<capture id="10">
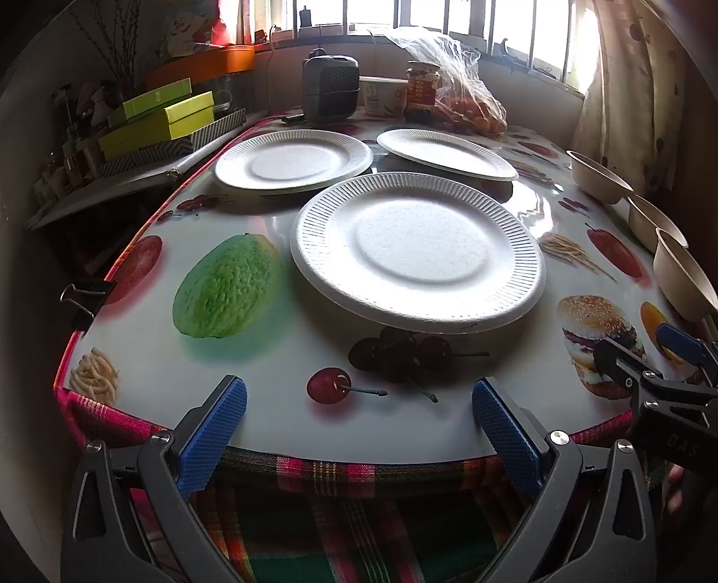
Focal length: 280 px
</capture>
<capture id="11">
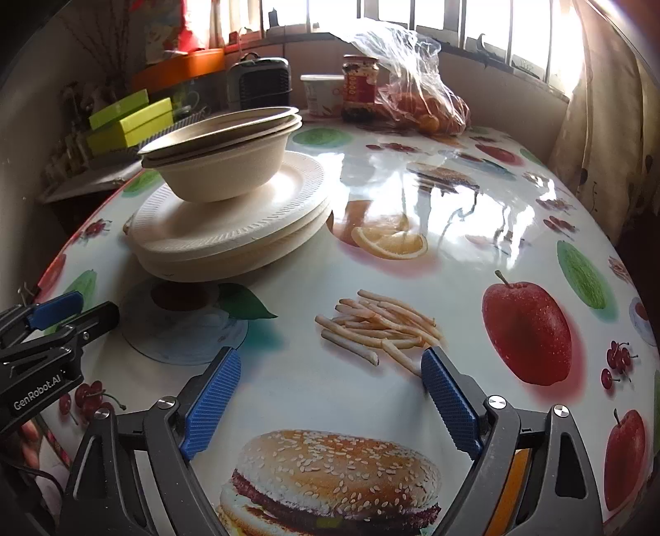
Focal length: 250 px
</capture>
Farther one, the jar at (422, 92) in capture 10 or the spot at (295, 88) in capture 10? The spot at (295, 88) in capture 10
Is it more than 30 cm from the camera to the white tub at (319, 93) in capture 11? Yes
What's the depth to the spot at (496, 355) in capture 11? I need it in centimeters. 11.6 cm
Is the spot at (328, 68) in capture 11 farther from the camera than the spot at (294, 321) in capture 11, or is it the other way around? The spot at (328, 68) in capture 11
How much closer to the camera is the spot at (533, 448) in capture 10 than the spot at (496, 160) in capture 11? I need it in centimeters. 26.7 cm
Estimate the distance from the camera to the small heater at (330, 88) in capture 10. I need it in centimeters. 37.1 cm
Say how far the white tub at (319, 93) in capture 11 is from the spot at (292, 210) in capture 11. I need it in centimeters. 40.7 cm
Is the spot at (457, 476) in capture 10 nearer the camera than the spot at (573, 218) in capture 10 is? Yes
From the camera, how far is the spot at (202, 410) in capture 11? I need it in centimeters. 6.9 cm
